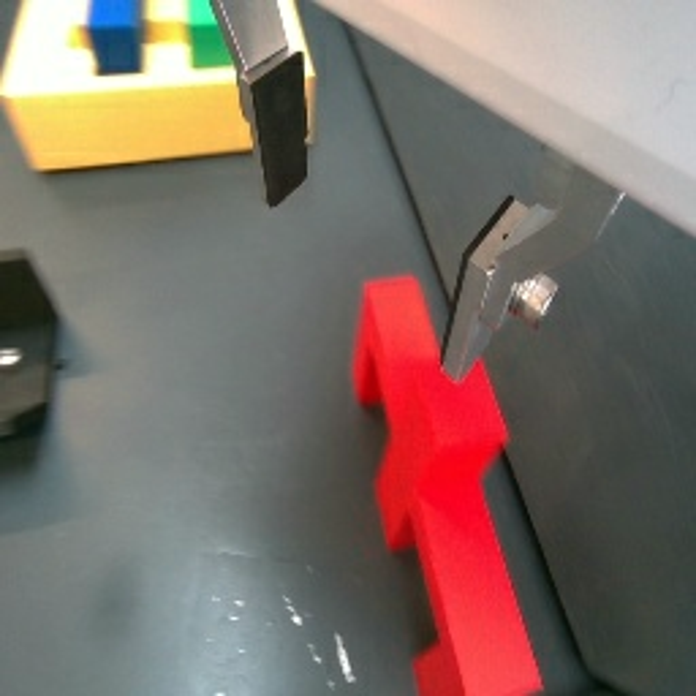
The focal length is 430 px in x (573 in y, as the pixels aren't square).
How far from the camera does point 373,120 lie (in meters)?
0.422

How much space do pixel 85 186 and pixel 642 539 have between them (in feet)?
1.387

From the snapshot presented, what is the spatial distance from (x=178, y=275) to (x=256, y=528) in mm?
157

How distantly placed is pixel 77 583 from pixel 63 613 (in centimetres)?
1.1

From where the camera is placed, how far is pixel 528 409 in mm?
261

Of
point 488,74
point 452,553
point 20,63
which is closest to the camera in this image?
point 488,74

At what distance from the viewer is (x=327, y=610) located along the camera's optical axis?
0.737 ft

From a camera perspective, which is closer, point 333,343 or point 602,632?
point 602,632

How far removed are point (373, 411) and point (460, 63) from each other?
0.217 meters

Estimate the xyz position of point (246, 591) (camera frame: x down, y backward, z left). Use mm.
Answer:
(98, -225, 50)

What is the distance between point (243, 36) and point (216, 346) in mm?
181

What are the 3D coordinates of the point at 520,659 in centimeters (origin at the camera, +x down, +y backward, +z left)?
(9.0, -16.1, -6.9)

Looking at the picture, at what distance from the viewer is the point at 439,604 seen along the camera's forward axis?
6.82 inches

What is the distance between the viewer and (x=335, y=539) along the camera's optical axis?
24.2 centimetres

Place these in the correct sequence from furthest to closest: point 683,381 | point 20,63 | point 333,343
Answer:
point 20,63 > point 333,343 > point 683,381

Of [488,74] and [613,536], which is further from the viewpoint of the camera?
[613,536]

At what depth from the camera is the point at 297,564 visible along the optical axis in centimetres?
23.4

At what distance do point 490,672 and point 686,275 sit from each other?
18.2 centimetres

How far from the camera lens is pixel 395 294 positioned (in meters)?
0.236

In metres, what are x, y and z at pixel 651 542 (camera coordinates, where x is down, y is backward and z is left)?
(0.073, -0.208, -0.154)

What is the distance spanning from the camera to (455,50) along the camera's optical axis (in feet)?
0.242

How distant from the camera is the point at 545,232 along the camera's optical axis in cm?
9.7

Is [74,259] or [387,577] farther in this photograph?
[74,259]
